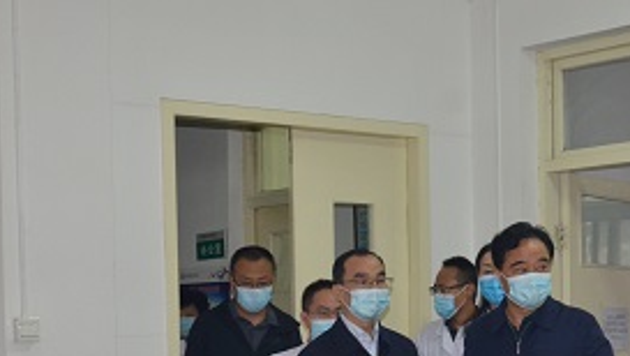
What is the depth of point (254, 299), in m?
5.71
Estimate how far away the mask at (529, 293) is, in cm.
480.0
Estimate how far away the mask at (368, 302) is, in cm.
485.0
